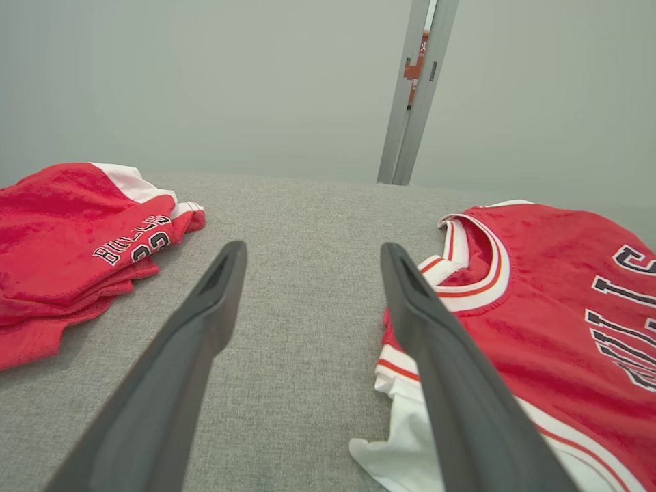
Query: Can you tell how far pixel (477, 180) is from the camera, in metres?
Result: Roughly 0.787 metres.
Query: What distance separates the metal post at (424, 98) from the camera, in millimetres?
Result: Roughly 678 millimetres.
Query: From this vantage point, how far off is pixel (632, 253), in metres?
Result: Roughly 0.279 metres.
